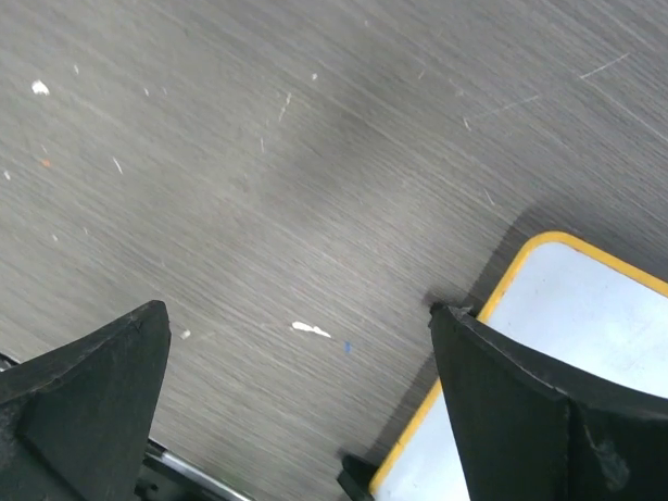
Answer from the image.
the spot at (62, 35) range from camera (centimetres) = 27.4
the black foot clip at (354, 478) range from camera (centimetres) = 34.1
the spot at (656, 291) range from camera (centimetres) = 24.0
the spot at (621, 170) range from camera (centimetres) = 29.3
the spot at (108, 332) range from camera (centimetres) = 11.3
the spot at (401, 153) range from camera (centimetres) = 29.2
